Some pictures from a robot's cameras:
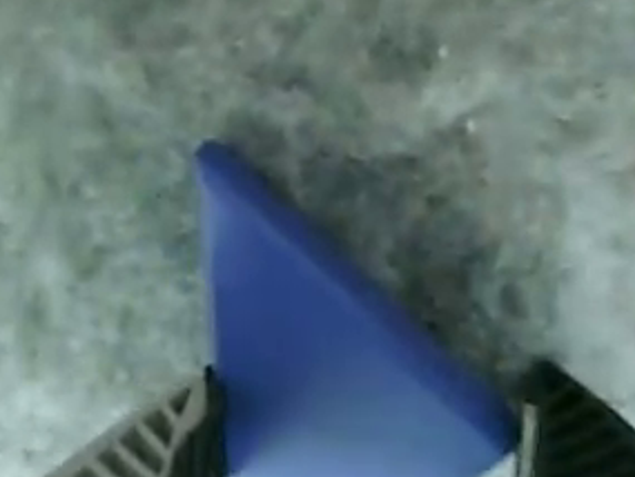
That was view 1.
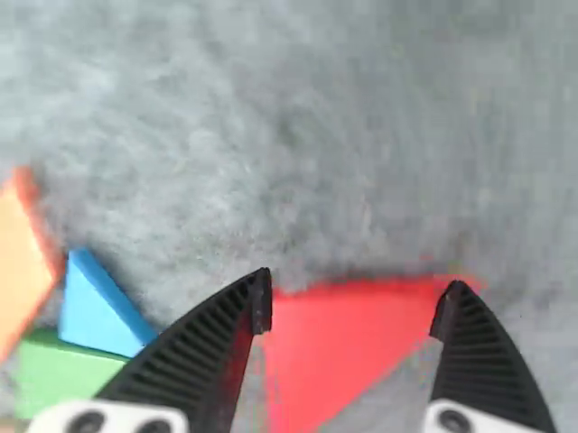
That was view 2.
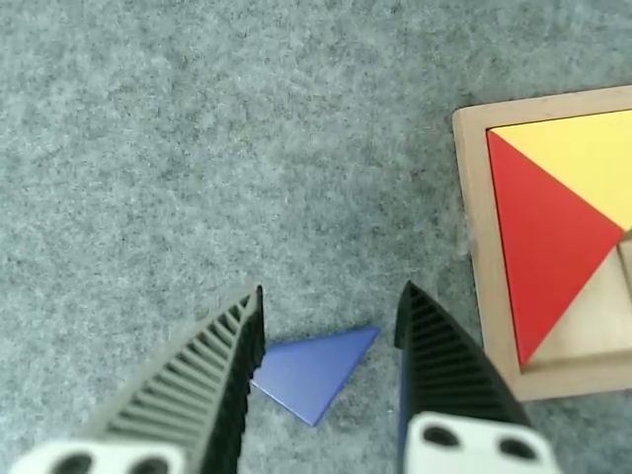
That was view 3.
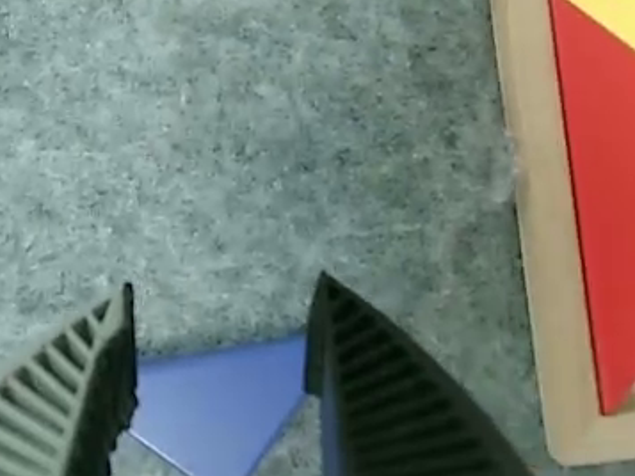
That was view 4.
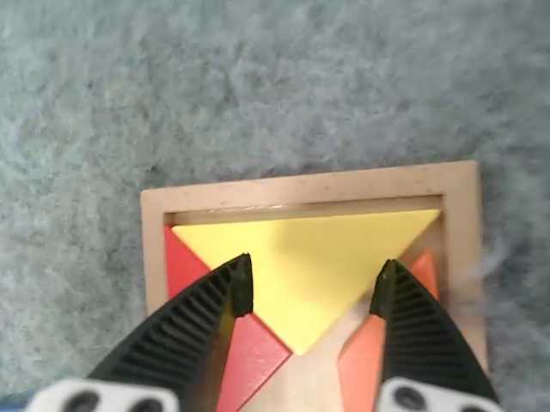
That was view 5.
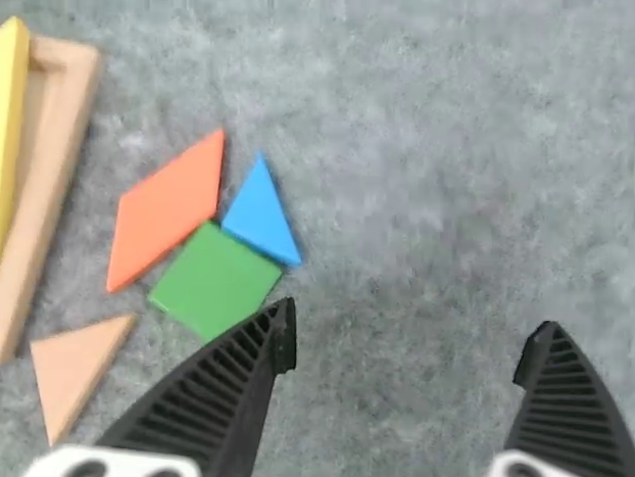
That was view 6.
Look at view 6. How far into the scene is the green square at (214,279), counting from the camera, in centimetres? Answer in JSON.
{"result_cm": 17.2}

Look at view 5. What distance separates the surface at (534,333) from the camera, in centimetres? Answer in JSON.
{"result_cm": 12.4}

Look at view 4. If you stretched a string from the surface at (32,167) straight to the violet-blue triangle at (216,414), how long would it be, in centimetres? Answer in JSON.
{"result_cm": 7.3}

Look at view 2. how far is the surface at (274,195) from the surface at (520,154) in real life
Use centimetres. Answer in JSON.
{"result_cm": 7.5}

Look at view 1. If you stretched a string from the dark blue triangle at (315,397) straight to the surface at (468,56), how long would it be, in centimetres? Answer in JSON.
{"result_cm": 4.2}

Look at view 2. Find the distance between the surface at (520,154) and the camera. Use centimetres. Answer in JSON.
{"result_cm": 12.2}

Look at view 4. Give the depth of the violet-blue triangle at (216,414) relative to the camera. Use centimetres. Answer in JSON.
{"result_cm": 18.6}

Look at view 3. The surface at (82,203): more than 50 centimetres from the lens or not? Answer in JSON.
{"result": false}

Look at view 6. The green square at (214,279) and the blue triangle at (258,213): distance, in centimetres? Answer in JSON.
{"result_cm": 3.0}

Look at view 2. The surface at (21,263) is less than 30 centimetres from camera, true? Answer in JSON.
{"result": true}

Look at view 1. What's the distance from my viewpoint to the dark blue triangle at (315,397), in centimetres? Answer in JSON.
{"result_cm": 11.5}

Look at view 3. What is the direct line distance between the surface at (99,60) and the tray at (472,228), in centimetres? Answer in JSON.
{"result_cm": 18.0}

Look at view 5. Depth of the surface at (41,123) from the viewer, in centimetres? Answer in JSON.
{"result_cm": 18.2}

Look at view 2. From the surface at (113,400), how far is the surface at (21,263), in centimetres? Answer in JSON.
{"result_cm": 7.4}

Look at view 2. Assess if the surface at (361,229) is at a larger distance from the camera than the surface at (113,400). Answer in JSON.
{"result": true}

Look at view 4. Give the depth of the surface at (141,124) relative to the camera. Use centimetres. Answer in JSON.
{"result_cm": 19.0}

